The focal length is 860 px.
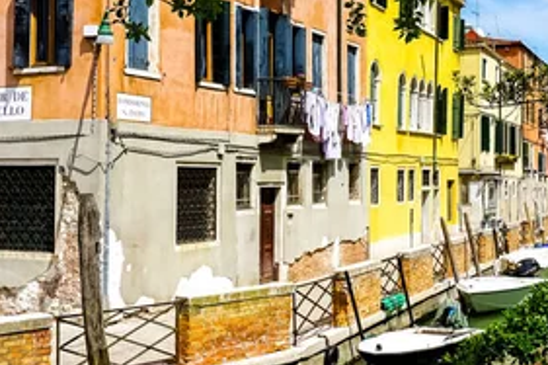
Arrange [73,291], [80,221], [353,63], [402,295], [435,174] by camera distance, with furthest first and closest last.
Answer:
[435,174]
[353,63]
[402,295]
[73,291]
[80,221]

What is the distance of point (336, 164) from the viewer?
19.9 meters

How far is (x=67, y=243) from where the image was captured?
1314 centimetres

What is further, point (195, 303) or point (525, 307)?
point (195, 303)

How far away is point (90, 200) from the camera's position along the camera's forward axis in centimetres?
939

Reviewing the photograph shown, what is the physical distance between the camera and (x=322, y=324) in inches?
560

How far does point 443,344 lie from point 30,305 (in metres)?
6.33

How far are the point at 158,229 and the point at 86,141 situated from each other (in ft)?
5.90

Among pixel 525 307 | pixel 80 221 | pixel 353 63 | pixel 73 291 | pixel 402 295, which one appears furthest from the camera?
pixel 353 63

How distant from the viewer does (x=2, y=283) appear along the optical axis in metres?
13.7

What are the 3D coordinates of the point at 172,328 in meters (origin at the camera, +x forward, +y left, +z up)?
(11.30, 1.26, -1.86)

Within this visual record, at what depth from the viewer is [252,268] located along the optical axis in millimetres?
16177

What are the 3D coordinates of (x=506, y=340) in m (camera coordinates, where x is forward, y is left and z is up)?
(5.73, -1.57, -1.08)

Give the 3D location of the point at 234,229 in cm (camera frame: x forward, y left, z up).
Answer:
(1569, 67, -83)

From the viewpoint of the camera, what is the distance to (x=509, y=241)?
2881cm

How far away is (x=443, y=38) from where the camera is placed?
2815 cm

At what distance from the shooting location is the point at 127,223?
13294 mm

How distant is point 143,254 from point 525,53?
31733 mm

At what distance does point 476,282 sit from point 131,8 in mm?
10289

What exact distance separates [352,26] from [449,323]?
11744 mm

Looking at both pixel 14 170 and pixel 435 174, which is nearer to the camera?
pixel 14 170

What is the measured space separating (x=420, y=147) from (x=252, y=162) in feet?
35.2
